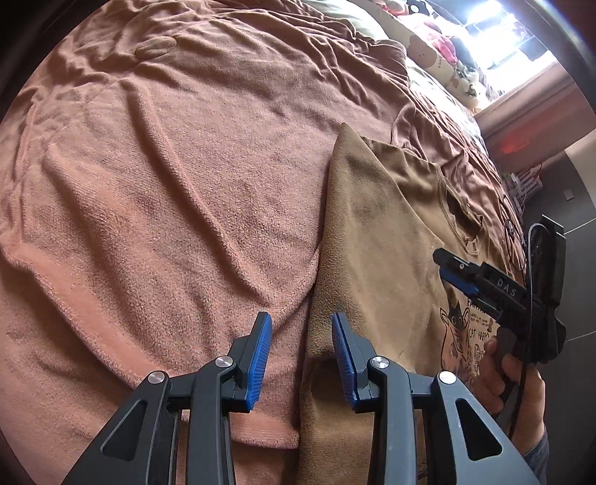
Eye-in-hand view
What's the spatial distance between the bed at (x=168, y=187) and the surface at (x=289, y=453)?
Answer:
Around 19.3cm.
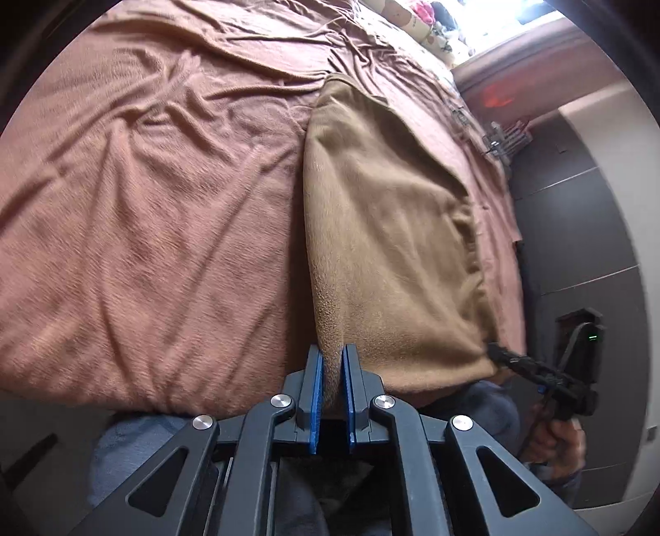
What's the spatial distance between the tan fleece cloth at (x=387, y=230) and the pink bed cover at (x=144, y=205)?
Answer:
Around 18.3cm.
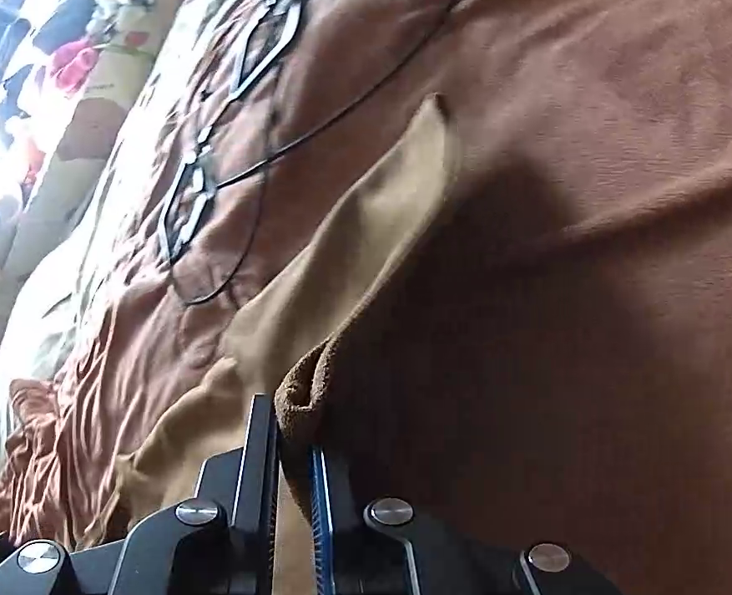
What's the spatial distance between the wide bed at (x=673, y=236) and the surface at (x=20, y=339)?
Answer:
Around 126.8cm.
